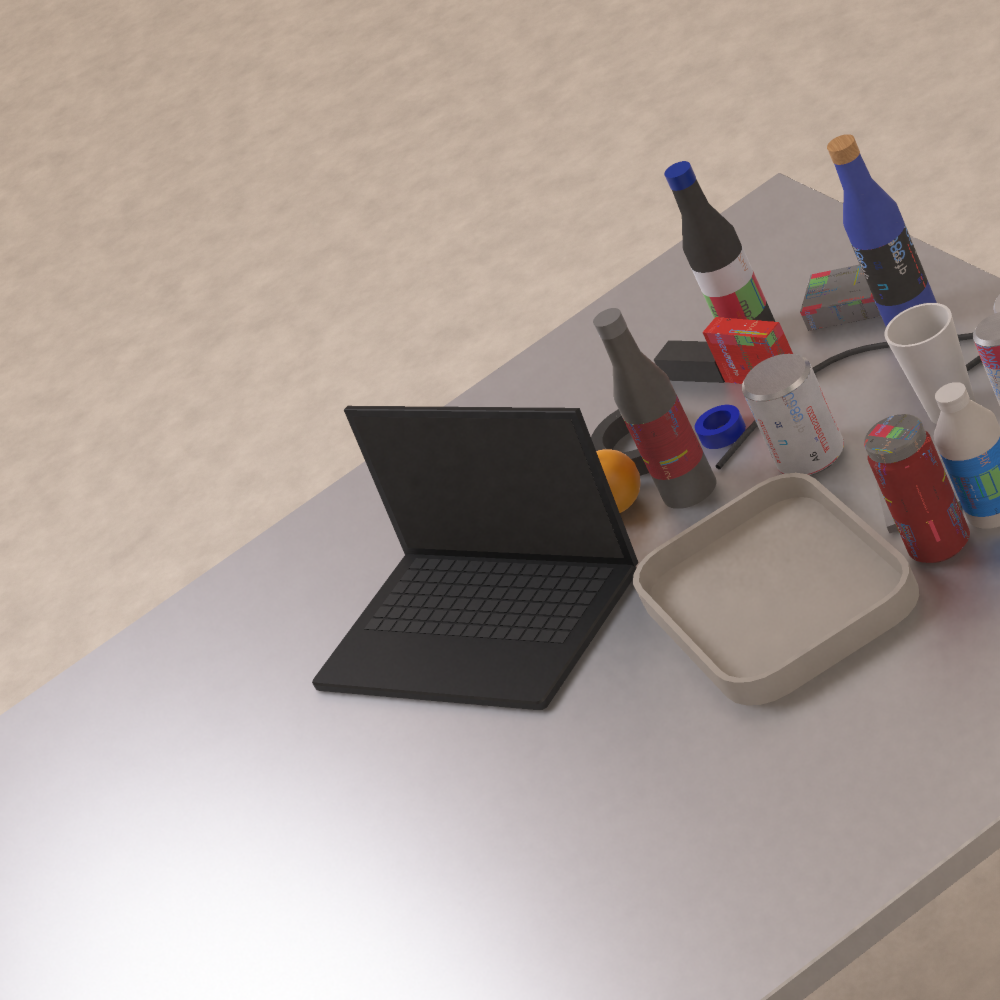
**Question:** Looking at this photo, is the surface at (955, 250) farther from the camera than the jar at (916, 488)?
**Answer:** Yes

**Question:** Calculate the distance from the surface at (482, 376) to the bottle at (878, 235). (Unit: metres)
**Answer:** Roughly 1.85 m

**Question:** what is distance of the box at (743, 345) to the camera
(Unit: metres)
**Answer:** Roughly 3.21 m

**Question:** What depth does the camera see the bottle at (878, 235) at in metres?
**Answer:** Roughly 3.13 m

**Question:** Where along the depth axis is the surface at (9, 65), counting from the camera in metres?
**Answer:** Roughly 6.86 m

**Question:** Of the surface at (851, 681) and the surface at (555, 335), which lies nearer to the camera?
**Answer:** The surface at (851, 681)

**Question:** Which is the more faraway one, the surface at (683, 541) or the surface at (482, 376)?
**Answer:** The surface at (482, 376)

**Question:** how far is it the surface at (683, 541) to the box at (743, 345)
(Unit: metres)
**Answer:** Roughly 0.28 m

